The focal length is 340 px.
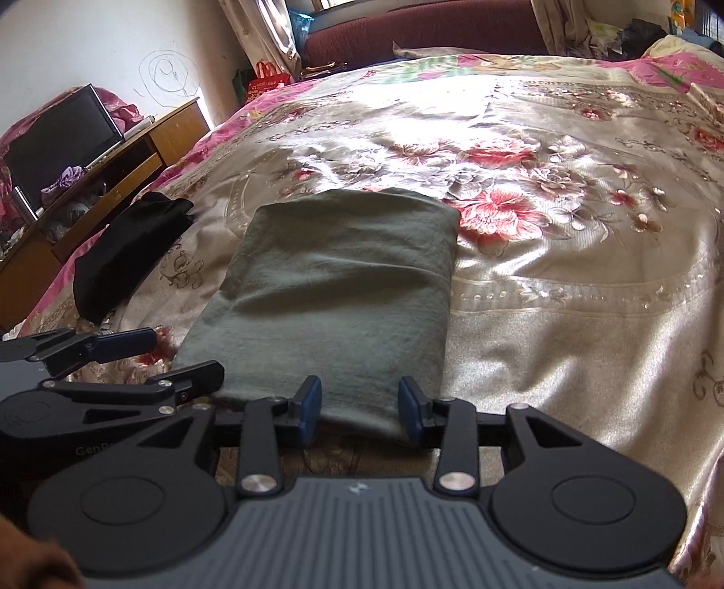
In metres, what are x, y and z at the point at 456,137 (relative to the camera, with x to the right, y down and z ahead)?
(0.145, -0.247, 0.442)

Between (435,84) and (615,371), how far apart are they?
0.785m

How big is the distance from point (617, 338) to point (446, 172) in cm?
28.1

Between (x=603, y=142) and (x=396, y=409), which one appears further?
(x=603, y=142)

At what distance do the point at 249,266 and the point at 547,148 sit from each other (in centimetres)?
40.6

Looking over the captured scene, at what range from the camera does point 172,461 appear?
5.5 cm

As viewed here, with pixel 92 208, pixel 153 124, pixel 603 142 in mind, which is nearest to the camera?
pixel 603 142

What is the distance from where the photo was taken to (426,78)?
2.539 feet

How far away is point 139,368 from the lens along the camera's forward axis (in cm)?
27.3

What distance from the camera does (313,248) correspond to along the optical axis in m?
0.268

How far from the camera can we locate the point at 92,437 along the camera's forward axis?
0.285 feet

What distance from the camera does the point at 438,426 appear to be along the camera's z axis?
3.71 inches

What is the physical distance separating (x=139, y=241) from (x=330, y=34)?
217.7 cm

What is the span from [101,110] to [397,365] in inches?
76.44

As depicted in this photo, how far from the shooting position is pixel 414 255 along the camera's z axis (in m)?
0.232

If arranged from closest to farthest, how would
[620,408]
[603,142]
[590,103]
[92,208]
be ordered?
[620,408] < [603,142] < [590,103] < [92,208]

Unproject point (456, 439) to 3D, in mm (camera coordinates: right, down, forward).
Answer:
(24, 32, 74)

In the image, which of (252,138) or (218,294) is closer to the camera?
(218,294)

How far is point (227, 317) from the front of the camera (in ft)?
0.779

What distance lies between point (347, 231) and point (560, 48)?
7.037ft

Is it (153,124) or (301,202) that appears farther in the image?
(153,124)

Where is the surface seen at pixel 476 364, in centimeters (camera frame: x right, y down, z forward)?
(7.3, 3.7, 19.7)

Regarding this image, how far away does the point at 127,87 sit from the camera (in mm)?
1314
